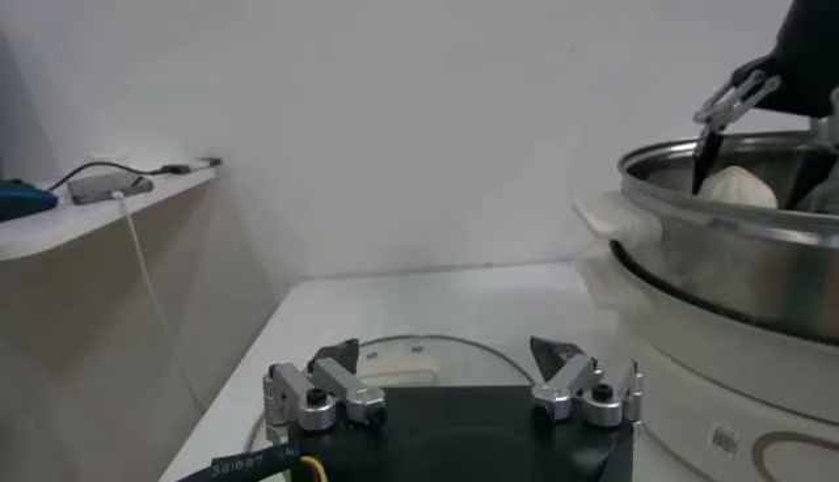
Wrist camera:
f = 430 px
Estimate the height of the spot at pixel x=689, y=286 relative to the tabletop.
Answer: Roughly 6.3 inches.
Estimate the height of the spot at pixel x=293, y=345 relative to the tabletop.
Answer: Roughly 0.0 inches.
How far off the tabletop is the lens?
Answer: Roughly 12.2 inches.
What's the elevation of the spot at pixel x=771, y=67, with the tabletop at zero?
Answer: Roughly 11.4 inches.
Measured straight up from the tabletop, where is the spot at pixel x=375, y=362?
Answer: Roughly 0.0 inches.
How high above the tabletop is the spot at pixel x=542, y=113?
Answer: Roughly 9.5 inches.
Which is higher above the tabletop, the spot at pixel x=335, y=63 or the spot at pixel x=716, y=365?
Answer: The spot at pixel x=335, y=63.
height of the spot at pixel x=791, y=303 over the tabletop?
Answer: Roughly 6.8 inches.
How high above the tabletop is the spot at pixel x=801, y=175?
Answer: Roughly 7.3 inches.
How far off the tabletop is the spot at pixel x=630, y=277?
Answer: Roughly 5.8 inches.
